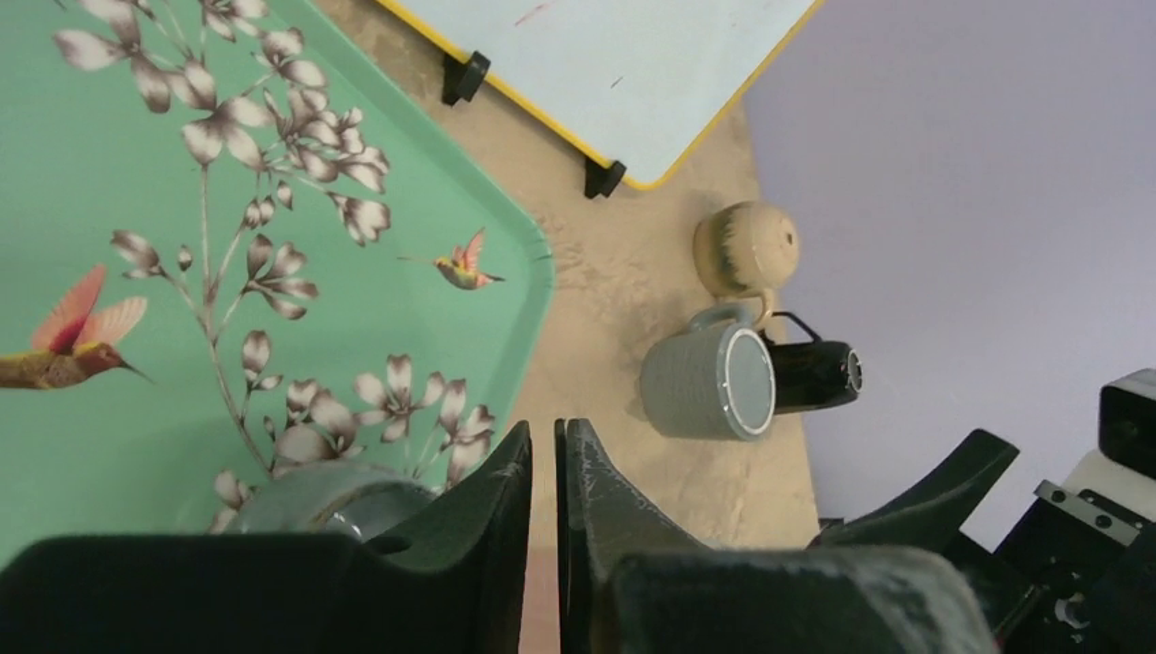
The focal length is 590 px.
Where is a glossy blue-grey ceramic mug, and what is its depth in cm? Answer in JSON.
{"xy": [708, 374], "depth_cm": 47.3}
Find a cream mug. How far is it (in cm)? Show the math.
Location: (749, 237)
Opposite edges: (700, 223), (788, 278)
Span in pixels = √((788 - 700)² + (278 - 223)²) = 104 px
True span ≈ 10.8 cm
Depth = focal length × true span / span in pixels = 590 × 10.8 / 104 = 61.3 cm
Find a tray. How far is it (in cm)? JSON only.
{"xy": [134, 164], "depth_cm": 25.7}
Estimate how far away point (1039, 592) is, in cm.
26.0
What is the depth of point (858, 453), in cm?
78.0
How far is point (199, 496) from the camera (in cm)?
25.7
